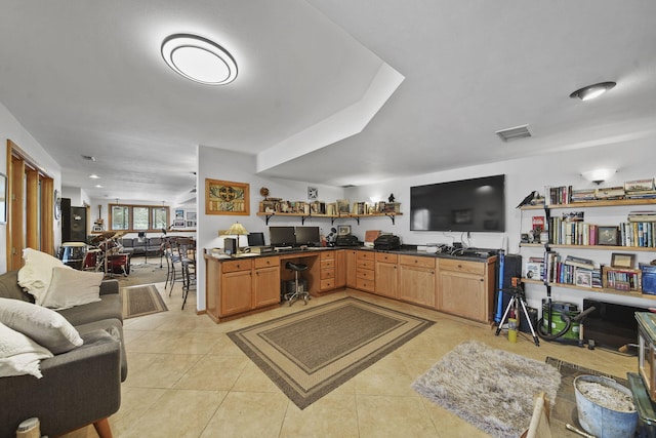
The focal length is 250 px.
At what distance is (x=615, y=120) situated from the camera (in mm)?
2234

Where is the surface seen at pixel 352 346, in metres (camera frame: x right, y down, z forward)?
(0.26, 1.36, 2.65)

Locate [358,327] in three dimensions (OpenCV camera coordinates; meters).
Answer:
(0.38, 1.37, 3.11)

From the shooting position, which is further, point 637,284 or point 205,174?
point 205,174

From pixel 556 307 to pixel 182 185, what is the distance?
826 cm

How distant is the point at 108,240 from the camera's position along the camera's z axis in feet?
20.0

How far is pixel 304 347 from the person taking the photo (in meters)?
2.62

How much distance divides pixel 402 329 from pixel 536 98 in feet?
8.72

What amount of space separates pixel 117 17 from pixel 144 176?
5617 millimetres

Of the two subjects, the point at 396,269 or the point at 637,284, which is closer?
the point at 637,284

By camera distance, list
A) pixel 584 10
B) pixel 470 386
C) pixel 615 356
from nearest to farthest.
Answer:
pixel 584 10 < pixel 470 386 < pixel 615 356

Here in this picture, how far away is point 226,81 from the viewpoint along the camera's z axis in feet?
6.45

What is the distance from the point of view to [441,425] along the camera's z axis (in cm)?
163

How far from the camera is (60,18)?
4.62 ft

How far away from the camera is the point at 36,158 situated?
3.39m

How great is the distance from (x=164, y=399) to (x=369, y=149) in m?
3.06

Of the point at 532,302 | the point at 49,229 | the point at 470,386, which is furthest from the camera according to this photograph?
the point at 49,229

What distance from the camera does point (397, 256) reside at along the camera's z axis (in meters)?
4.10

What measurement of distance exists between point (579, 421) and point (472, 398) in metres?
0.85

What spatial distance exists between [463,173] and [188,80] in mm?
3870

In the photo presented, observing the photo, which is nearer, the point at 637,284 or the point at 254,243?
the point at 637,284

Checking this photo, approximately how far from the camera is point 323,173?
14.4 ft

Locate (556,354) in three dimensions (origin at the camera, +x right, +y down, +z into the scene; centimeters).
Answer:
(231, 137, 250)
